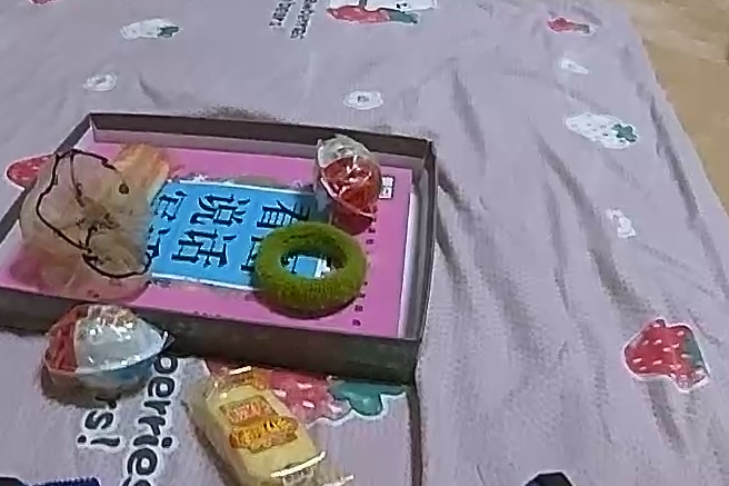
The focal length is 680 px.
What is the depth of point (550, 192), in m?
0.534
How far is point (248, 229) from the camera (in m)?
0.507
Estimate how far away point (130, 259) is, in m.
0.454
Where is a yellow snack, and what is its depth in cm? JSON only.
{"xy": [273, 465], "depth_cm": 31.9}
